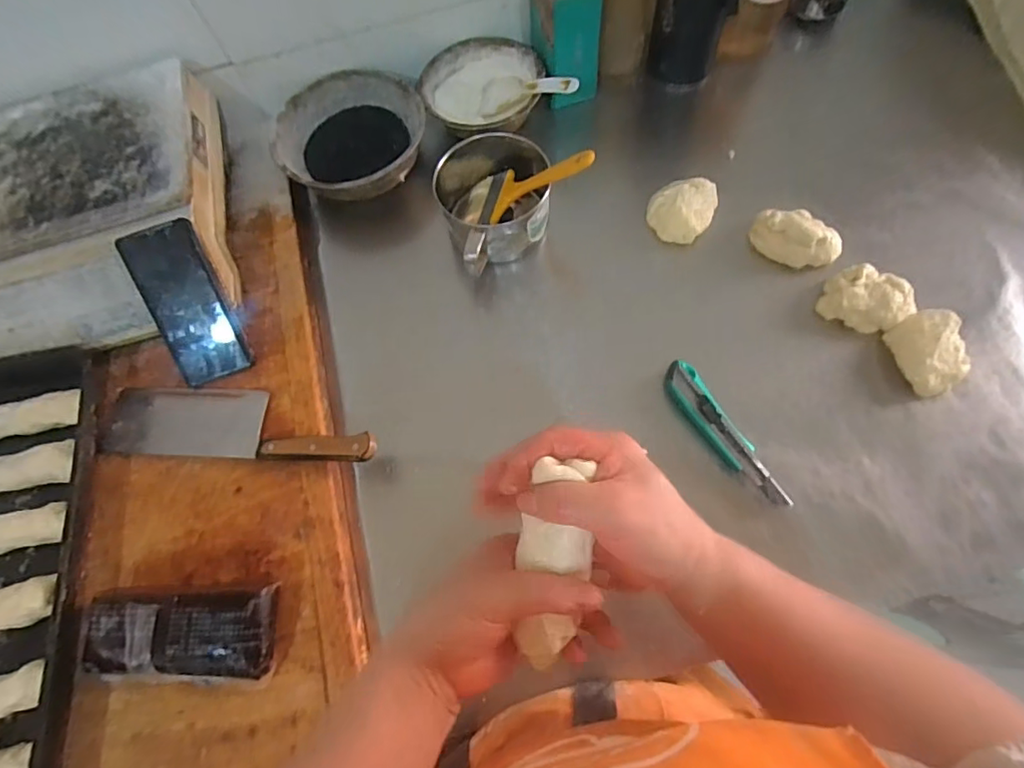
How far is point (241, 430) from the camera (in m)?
0.538
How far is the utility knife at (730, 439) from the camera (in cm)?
56.1
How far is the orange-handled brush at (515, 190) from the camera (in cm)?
62.2
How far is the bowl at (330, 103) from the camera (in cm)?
71.0
